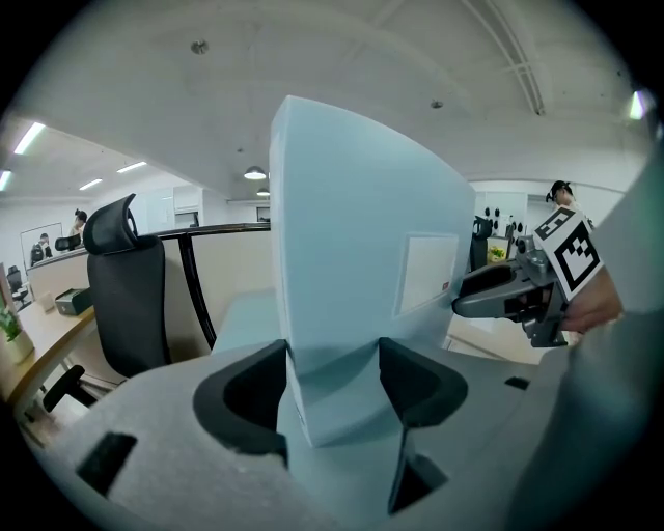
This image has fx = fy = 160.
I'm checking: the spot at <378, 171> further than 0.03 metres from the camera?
yes
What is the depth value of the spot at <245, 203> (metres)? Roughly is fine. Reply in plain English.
The distance from the camera to the spot at <245, 203> is 6.18 metres.
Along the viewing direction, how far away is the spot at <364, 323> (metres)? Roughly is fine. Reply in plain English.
Looking through the camera, the spot at <364, 323> is about 0.08 metres away.
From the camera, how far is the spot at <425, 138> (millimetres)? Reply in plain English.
Measured from the camera, the spot at <425, 138> is 2766 millimetres away.
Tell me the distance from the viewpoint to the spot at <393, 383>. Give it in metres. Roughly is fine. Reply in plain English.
The range from the camera to the spot at <393, 383> is 0.07 metres.
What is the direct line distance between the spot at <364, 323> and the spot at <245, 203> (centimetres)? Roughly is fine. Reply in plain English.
A string stretched from the spot at <364, 323> to the spot at <245, 203> would measure 766 centimetres.
